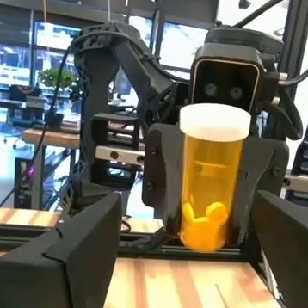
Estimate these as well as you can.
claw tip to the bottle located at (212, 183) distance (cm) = 1.3
